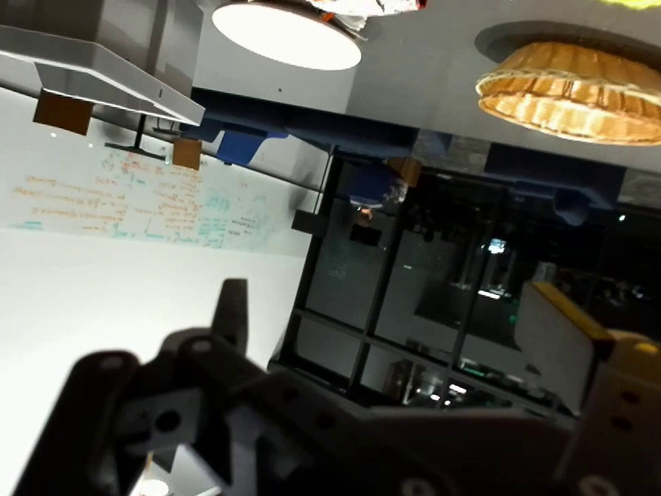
Input: Checking: how far is the wicker basket at 581,92 from my camera right now? (in mm) No need to be exact.
Output: The depth is 552 millimeters.
Input: I'd like the distance from the camera to the surface at 297,343. (in mm) No need to be exact.
Output: Depth: 6334 millimeters.
Input: please estimate depth for the desk at 426,66
(in mm) No need to be exact.
Output: Its depth is about 766 millimeters.
Input: distance from camera to the surface at 590,373? (in mm) No need to be exact.
Output: That's 131 millimeters.
